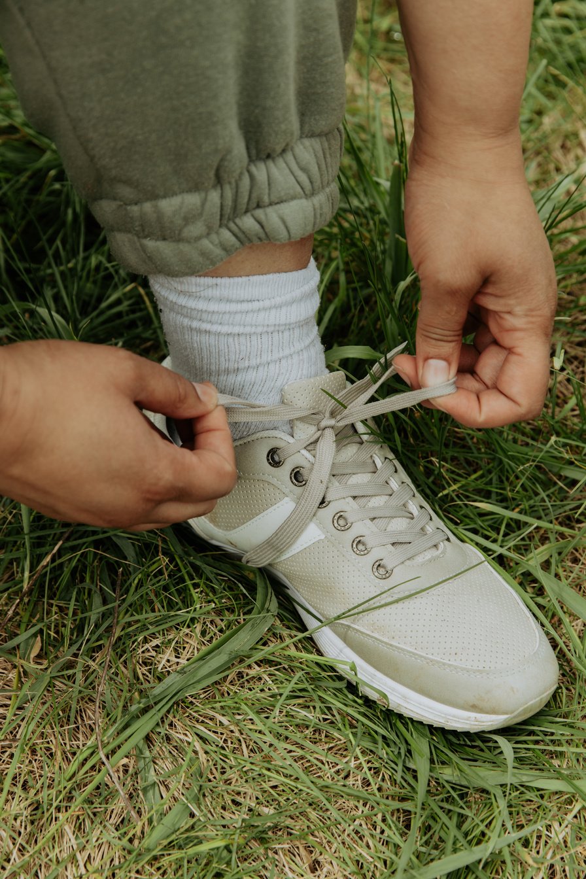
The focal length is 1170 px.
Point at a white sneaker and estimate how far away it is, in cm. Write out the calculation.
Position in the image: (377, 562)
Edge pixels: (237, 400), (511, 720)
Apparent size = sqrt((511 - 237)^2 + (720 - 400)^2) = 421 px
Real size: about 23.2 cm
Depth = focal length * real size / apparent size = 1170 * 23.2 / 421 = 64.5 cm
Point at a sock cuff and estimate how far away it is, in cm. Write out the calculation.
Position in the image: (238, 285)
Edge pixels: (152, 288), (317, 281)
Apparent size = sqrt((317 - 152)^2 + (288 - 281)^2) = 165 px
Real size: about 8.5 cm
Depth = focal length * real size / apparent size = 1170 * 8.5 / 165 = 60.3 cm
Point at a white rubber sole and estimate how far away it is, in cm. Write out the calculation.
Position in the image: (381, 680)
Edge pixels: (189, 522), (497, 728)
Apparent size = sqrt((497 - 189)^2 + (728 - 522)^2) = 371 px
Real size: about 20.0 cm
Depth = focal length * real size / apparent size = 1170 * 20.0 / 371 = 63.1 cm
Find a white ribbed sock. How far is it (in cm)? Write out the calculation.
Position in the image: (243, 333)
Edge pixels: (161, 312), (322, 352)
Apparent size = sqrt((322 - 161)^2 + (352 - 312)^2) = 166 px
Real size: about 8.8 cm
Depth = focal length * real size / apparent size = 1170 * 8.8 / 166 = 62.0 cm
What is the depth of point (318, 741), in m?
0.623
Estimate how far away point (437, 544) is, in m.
0.655
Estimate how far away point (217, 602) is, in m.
0.664
